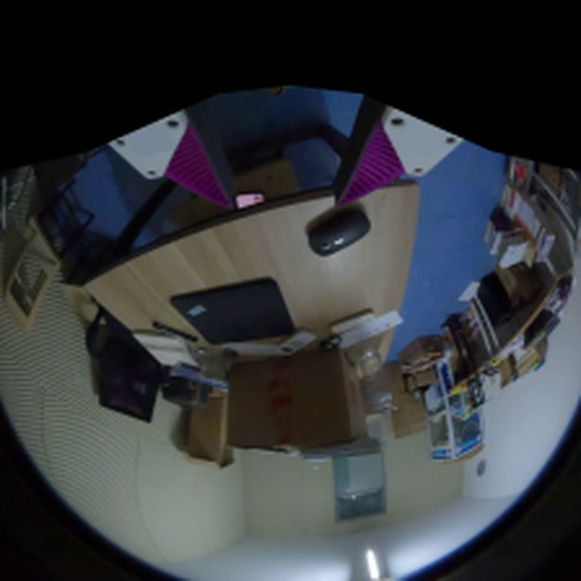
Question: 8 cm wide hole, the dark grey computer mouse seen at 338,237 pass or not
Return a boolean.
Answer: True

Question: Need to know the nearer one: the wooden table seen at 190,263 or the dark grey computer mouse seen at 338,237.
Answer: The dark grey computer mouse

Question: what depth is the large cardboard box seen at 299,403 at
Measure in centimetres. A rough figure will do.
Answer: About 61 cm

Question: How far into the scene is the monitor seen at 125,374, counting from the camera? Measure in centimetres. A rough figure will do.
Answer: About 119 cm

